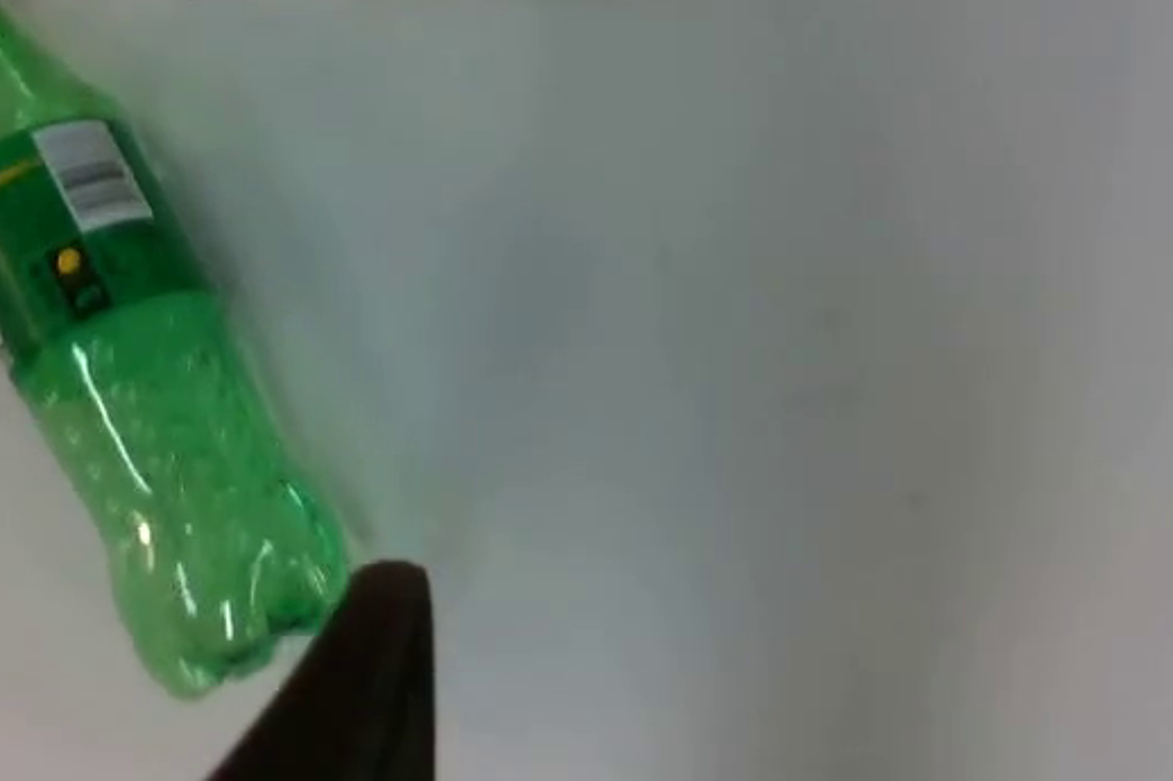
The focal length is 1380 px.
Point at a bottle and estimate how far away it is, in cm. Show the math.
Position in the image: (60, 232)
Edge pixels: (1, 341), (189, 247)
Apparent size = sqrt((189 - 1)**2 + (341 - 247)**2) = 210 px
Physical size ~ 5.8 cm
Depth = focal length * physical size / apparent size = 1380 * 5.8 / 210 = 38.1 cm
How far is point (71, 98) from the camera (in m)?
0.409
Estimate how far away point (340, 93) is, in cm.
45.2
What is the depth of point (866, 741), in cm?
39.0
